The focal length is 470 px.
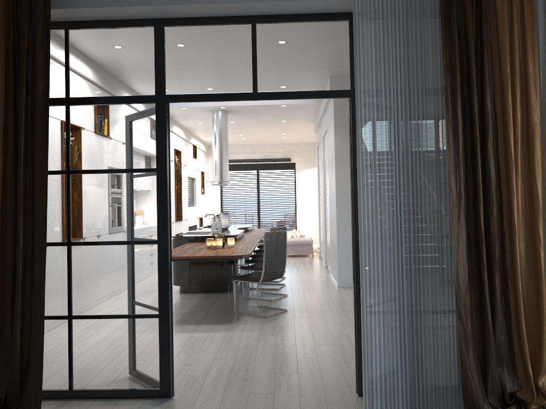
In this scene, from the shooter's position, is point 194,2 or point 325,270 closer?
point 194,2

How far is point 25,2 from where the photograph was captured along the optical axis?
3.09 metres

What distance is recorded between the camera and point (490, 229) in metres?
2.96

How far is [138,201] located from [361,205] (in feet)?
5.12

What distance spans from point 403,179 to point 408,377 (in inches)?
50.0

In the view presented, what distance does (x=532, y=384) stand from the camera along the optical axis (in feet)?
9.32

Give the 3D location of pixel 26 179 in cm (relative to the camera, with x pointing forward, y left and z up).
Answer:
(306, 159, 8)

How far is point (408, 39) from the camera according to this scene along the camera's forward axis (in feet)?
10.1

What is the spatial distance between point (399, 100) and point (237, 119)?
827 centimetres

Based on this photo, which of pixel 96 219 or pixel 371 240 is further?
pixel 96 219

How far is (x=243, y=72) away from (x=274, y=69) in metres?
0.22

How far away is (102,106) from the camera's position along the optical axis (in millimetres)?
3394

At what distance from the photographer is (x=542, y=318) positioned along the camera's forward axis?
2890 millimetres

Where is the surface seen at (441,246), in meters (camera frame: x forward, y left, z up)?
(3.03, -1.08, -0.35)

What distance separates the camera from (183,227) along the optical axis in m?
12.1

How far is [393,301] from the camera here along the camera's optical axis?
3034 mm

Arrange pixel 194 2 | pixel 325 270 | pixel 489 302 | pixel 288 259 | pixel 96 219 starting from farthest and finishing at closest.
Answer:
1. pixel 288 259
2. pixel 325 270
3. pixel 96 219
4. pixel 194 2
5. pixel 489 302

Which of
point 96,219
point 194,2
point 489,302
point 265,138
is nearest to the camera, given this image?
point 489,302

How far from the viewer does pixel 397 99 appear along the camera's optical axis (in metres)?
3.08

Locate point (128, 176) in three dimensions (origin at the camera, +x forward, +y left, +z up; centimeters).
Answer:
(338, 103, 12)

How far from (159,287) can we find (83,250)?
61cm

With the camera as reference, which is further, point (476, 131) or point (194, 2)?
point (194, 2)

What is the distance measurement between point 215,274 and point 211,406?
395cm
